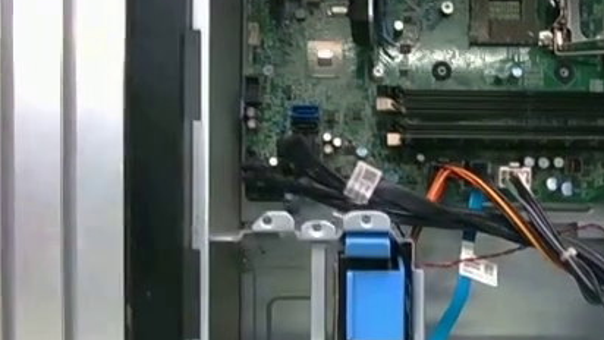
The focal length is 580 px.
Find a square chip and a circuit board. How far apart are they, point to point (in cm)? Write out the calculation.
Square chip: pixel (503, 2), depth ≈ 35.4 cm
Circuit board: pixel (444, 75), depth ≈ 35.3 cm
Gap across the image ≈ 5.8 cm
Depth gap = 35.4 - 35.3 = 0.1 cm
Straight-line distance = √(gap across the image² + depth gap²) = √(5.8² + 0.1²) = 5.8 cm
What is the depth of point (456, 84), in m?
0.354
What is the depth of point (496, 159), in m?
0.347
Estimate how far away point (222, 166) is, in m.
0.295
